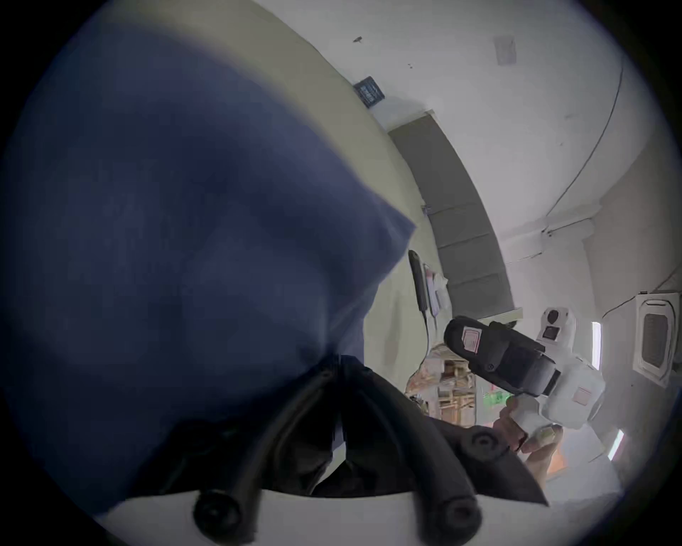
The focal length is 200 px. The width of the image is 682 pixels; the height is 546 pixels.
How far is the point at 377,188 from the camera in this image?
34.5cm

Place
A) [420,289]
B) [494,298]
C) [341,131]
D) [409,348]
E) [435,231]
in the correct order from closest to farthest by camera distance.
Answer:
[341,131]
[409,348]
[420,289]
[494,298]
[435,231]

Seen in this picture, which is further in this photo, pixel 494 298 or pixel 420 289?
pixel 494 298

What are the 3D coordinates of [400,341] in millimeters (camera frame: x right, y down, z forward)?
(93, 106, 297)

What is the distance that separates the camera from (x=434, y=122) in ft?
2.783

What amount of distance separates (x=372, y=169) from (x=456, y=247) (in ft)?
1.875

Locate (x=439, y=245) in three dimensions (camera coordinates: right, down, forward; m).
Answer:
(0.409, -0.120, 0.776)

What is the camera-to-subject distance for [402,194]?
21.08 inches

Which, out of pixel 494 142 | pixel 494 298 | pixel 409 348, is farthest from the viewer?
pixel 494 142

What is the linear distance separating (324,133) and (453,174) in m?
0.839

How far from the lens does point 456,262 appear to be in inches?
28.93

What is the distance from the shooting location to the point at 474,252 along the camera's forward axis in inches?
27.72

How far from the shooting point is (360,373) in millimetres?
88

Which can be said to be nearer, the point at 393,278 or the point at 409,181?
the point at 393,278

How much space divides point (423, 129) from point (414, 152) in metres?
0.185

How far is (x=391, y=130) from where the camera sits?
969mm

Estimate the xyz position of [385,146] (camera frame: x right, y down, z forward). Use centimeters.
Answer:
(16.1, -46.0, 62.7)

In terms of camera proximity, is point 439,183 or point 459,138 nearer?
point 439,183

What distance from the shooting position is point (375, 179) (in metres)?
0.352

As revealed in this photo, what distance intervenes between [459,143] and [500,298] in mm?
1276

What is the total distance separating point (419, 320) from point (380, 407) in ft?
1.279

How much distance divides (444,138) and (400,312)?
1.020 m

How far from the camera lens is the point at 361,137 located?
1.238 feet
